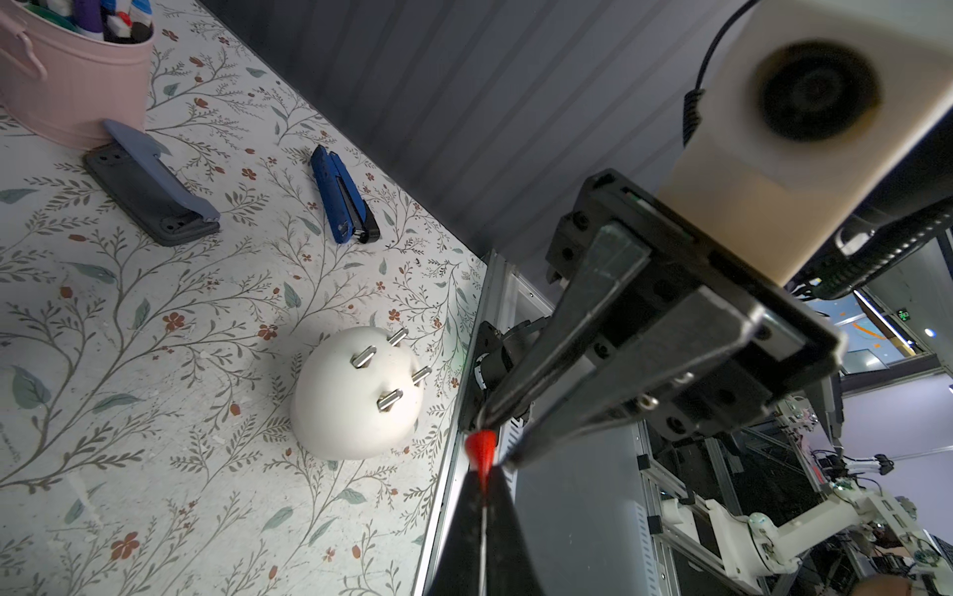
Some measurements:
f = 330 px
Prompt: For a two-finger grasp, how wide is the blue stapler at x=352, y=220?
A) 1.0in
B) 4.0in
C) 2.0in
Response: C

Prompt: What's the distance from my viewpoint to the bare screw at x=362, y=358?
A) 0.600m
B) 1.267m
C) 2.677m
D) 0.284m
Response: D

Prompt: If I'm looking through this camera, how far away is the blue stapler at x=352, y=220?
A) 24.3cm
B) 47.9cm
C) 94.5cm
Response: B

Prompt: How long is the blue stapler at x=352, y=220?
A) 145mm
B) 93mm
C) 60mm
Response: A

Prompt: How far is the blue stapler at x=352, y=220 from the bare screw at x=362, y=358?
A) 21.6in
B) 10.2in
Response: B

